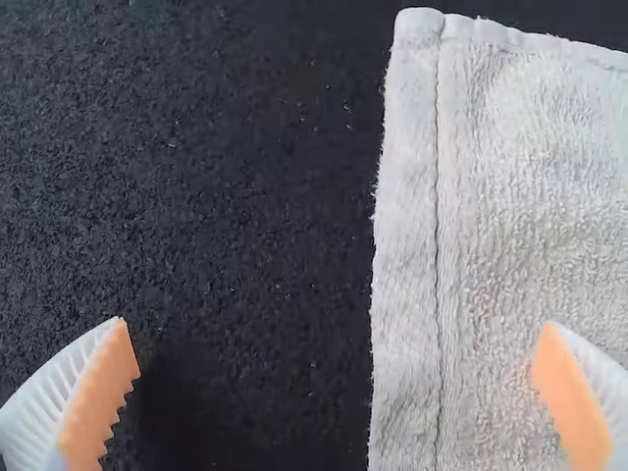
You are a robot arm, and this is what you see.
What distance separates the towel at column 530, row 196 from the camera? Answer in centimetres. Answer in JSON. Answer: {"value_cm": 12.5}
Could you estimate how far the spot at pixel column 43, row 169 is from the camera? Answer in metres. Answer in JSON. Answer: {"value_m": 0.132}
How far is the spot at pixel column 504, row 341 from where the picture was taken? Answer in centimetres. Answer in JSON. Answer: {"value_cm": 11.4}
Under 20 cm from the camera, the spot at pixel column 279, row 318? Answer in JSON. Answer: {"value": true}
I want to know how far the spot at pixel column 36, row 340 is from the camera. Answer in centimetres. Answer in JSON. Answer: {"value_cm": 11.5}
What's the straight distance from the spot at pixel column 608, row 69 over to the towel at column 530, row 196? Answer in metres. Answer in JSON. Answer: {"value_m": 0.060}
